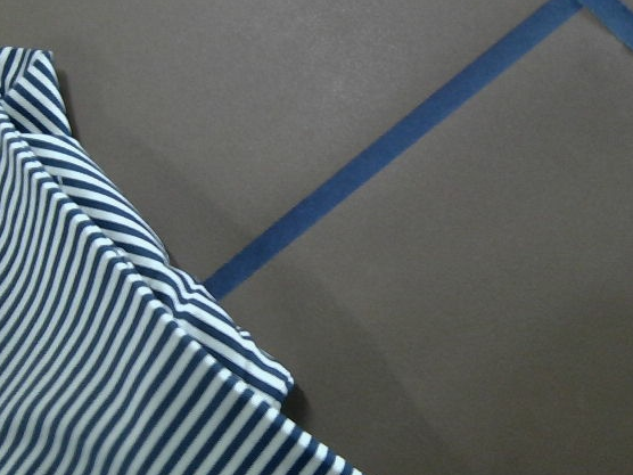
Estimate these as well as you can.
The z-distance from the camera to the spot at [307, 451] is 159mm.
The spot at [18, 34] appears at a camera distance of 243mm.
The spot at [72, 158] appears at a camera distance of 206mm.
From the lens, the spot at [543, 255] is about 175mm away.
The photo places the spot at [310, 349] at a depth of 186mm.
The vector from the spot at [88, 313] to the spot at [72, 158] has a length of 62mm.
